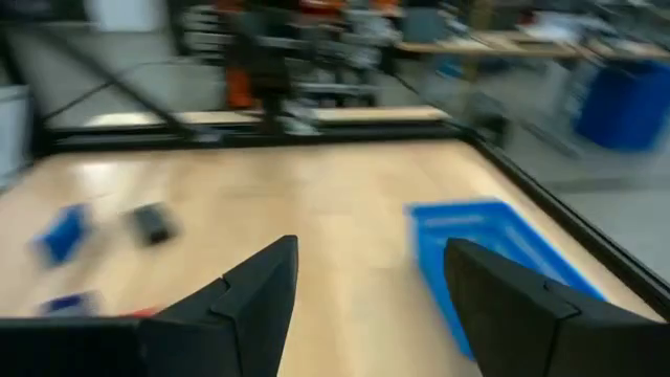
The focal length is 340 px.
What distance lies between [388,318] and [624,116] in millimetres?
3091

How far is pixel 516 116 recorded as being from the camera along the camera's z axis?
3.12 m

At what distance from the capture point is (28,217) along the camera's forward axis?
0.41 meters

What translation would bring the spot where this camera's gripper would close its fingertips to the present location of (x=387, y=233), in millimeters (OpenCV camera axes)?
(50, 31, 296)

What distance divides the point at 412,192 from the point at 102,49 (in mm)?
4762

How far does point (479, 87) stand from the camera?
11.327 ft

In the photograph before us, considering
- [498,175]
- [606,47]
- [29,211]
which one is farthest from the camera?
[606,47]

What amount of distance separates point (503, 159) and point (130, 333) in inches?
23.36

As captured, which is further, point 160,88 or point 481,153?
point 160,88

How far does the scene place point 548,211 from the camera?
444 mm

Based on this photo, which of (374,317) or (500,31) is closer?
(374,317)

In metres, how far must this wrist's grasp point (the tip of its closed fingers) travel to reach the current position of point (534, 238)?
0.28

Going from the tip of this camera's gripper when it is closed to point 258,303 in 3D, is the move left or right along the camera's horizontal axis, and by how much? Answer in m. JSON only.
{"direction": "left", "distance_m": 0.027}

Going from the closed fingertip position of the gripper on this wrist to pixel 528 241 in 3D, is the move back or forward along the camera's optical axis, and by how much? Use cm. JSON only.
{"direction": "forward", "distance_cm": 21.9}

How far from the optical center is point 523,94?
351.1cm

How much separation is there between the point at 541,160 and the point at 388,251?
254.6 cm

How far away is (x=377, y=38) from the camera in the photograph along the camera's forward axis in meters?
2.02

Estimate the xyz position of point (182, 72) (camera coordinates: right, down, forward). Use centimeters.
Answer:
(-162.5, -125.1, 354.6)

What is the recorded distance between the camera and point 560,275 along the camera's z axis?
0.29 m

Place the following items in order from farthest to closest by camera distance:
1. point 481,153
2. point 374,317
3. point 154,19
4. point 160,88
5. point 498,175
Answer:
point 154,19 → point 160,88 → point 481,153 → point 498,175 → point 374,317

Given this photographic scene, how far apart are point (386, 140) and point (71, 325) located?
61.1 centimetres

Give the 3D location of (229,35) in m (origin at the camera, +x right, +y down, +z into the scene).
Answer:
(-0.114, -0.166, 0.358)

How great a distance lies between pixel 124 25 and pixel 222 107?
2716 mm

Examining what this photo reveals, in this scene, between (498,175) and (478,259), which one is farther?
(498,175)

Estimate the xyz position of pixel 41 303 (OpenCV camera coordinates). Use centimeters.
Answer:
(-26.9, 10.1, 30.6)

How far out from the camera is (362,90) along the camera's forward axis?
219.2 centimetres

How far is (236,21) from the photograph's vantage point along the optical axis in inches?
13.82
